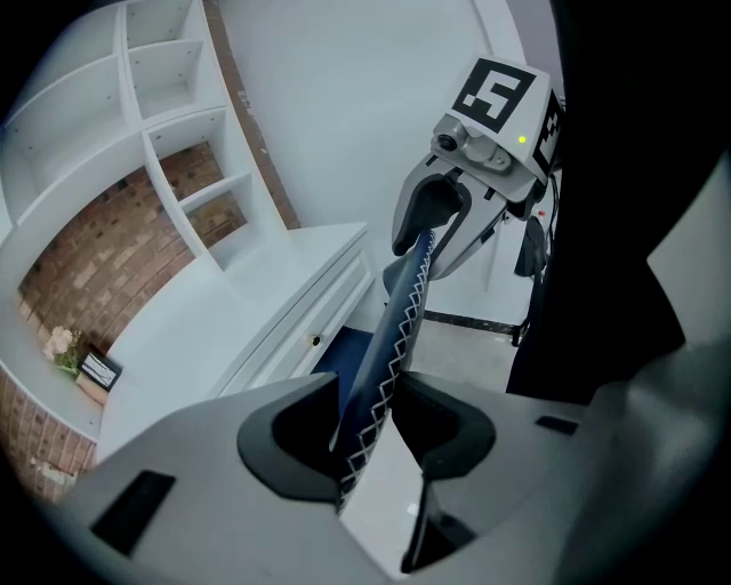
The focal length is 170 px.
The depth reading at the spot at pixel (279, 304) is 275 millimetres.
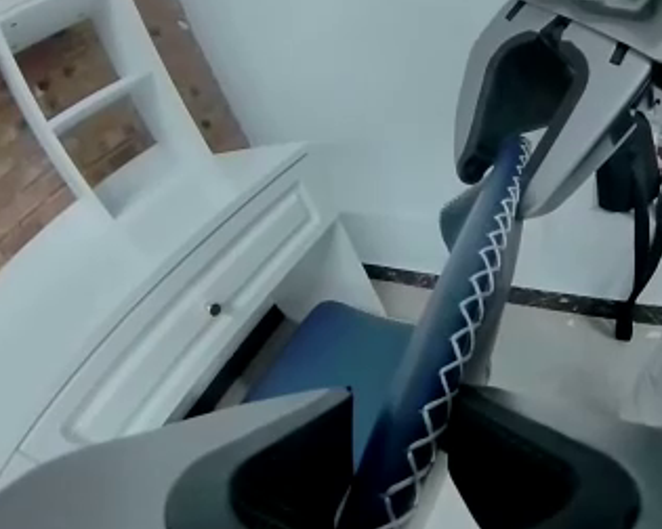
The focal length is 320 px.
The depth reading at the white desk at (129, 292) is 390 millimetres.
